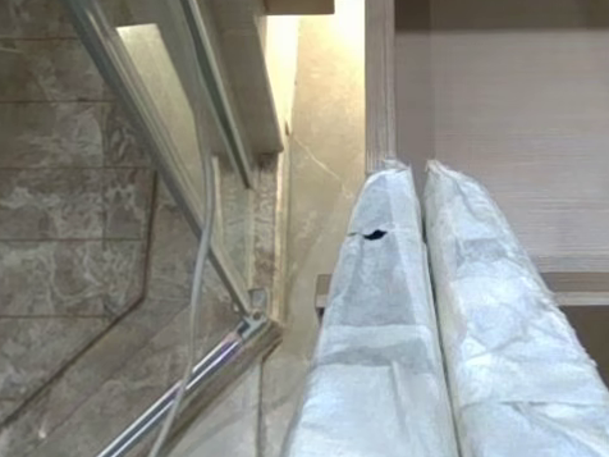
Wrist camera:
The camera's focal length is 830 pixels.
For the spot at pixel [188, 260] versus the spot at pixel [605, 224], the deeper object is the spot at pixel [188, 260].
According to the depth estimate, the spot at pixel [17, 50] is 89 centimetres from the camera.
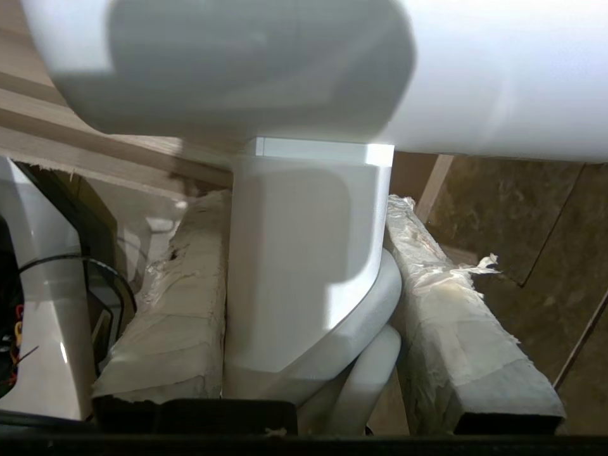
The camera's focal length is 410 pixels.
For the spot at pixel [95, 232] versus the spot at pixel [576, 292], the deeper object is the spot at pixel [95, 232].
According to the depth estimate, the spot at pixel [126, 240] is 79 centimetres from the camera.
